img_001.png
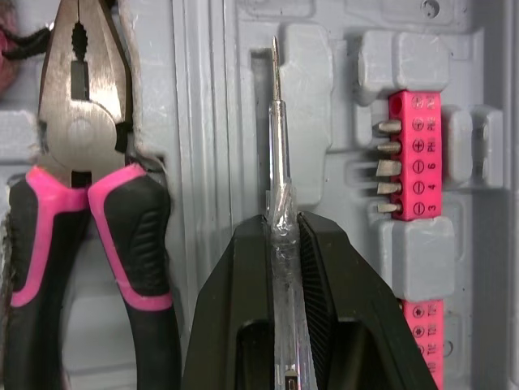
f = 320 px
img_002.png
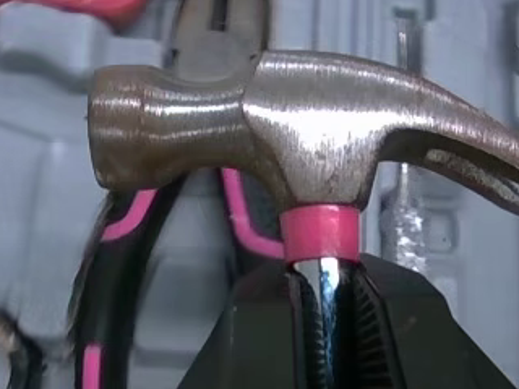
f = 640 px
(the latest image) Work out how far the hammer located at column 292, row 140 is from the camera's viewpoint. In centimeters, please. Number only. 9.8
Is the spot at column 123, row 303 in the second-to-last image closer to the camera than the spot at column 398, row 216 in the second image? Yes
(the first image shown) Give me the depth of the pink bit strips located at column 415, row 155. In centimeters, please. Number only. 11.2
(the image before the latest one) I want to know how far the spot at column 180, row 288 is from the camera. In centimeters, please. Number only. 10.6
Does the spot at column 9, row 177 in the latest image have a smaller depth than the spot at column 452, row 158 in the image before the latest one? No
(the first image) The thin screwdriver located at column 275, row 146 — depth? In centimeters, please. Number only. 10.5
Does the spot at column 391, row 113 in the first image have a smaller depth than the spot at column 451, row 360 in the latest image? No
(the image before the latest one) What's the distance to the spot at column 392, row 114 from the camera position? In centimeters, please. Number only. 11.6
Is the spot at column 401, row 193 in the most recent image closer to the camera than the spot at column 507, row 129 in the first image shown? No
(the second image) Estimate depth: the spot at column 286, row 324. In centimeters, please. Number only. 7.5
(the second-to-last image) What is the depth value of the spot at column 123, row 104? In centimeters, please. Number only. 9.9
